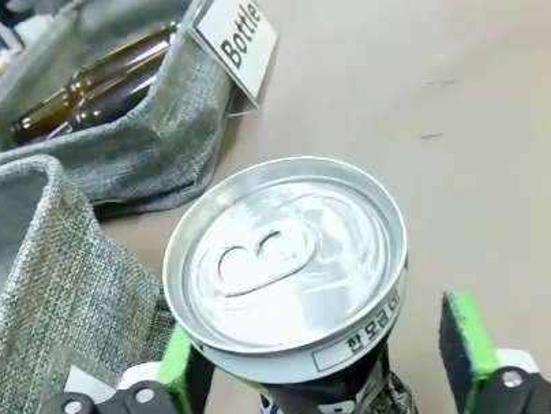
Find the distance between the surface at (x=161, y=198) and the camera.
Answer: About 34 centimeters
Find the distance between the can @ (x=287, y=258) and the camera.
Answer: About 10 centimeters
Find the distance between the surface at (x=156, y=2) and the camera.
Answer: About 50 centimeters
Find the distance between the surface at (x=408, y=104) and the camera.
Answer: About 33 centimeters
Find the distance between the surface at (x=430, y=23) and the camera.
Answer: About 40 centimeters
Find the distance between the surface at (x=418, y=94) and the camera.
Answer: About 34 centimeters
